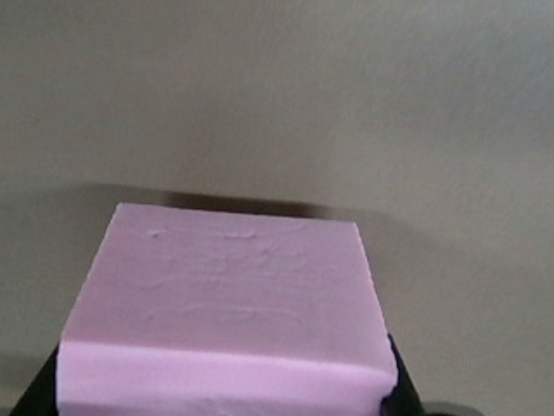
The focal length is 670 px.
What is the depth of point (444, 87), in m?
0.184
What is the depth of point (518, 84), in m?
0.183
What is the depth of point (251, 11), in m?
0.179
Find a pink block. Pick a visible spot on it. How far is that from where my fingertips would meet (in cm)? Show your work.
Where the fingertips would meet: at (226, 361), depth: about 16.4 cm
Pink block: at (225, 361), depth: about 11.9 cm
Forward = object depth - fingertip depth = 11.9 - 16.4 = -4.5 cm
Right of the fingertips: about 0.3 cm
Down from the fingertips: about -1.7 cm
Total distance = sqrt(forward^2 + right^2 + down^2) = sqrt((-4.5)^2 + 0.3^2 + (-1.7)^2) = 4.8 cm
